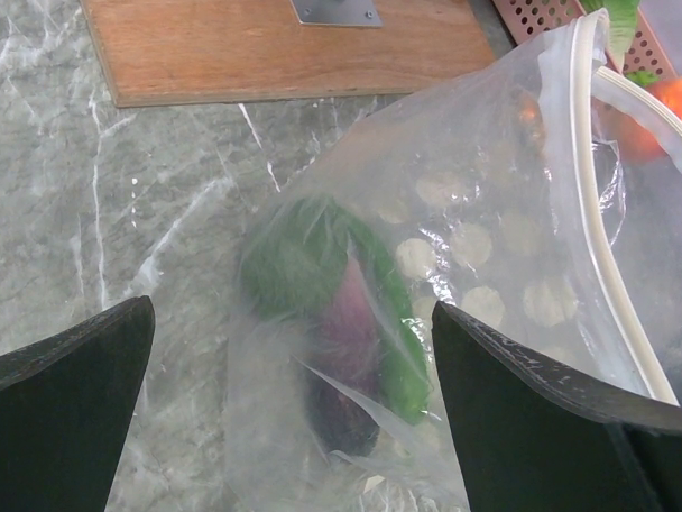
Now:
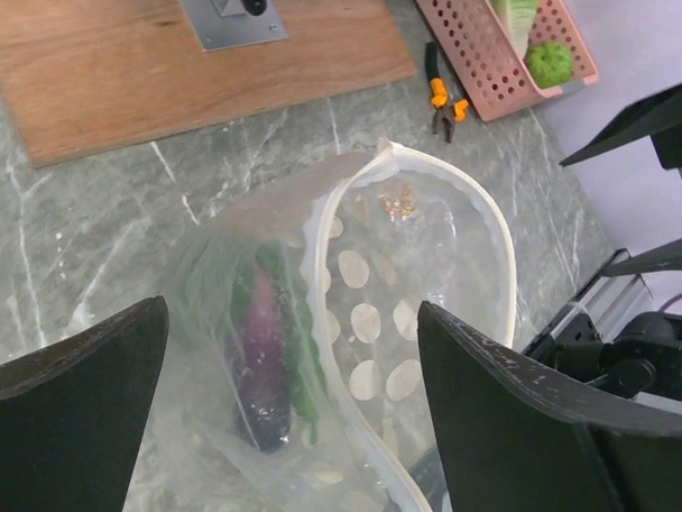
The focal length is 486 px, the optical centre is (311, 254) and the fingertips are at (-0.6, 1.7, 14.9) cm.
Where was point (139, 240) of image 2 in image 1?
[219, 201]
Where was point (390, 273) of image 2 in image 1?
[526, 244]
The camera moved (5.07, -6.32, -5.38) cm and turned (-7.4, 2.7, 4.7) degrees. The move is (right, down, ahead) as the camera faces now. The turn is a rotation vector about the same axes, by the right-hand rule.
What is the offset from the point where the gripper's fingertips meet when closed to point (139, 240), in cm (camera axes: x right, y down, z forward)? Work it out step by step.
In image 1: (219, 201)
Lens distortion: small
Without the rotation = (219, 201) rotated by (7.4, -2.7, -4.7) degrees = (186, 144)
Disparity in y = 144 - 240 = -96 px
Pixels from centre = 144 - 254 = -110 px
Depth = (focal length × move down - pixels from centre × move ahead) / disparity = (486 × (-6.32) - (-110) × (-5.38)) / (-96) = (-3071.52 - 591.8) / (-96) = -3663.32 / (-96) = 38.2 cm
Right of the camera = (x - centre x) × depth / focal length = (139 - 311) × 38.2 / 486 = -13.5 cm
Down from the camera = (y - centre y) × depth / focal length = (240 - 254) × 38.2 / 486 = -1.1 cm
Offset = (right, down, depth) - fingertips = (-13.5, -1.1, 38.2) - (-0.6, 1.7, 14.9) = (-12.9, -2.8, 23.3) cm
Would closing now pinch that exact spot? no
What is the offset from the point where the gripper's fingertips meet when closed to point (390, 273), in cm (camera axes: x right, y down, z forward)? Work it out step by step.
In image 1: (526, 244)
Lens distortion: small
Without the rotation = (526, 244) rotated by (7.4, -2.7, -4.7) degrees = (498, 165)
Disparity in x = 498 - 390 = 108 px
Pixels from centre = 498 - 311 = 187 px
Depth = (focal length × move right - pixels from centre × move ahead) / disparity = (486 × 5.07 - 187 × (-5.38)) / 108 = (2464.02 - (-1006.06)) / 108 = 3470.08 / 108 = 32.1 cm
Right of the camera = (x - centre x) × depth / focal length = (390 - 311) × 32.1 / 486 = 5.2 cm
Down from the camera = (y - centre y) × depth / focal length = (273 - 254) × 32.1 / 486 = 1.3 cm
Offset = (right, down, depth) - fingertips = (5.2, 1.3, 32.1) - (-0.6, 1.7, 14.9) = (5.8, -0.4, 17.2) cm
Would closing now pinch that exact spot? no
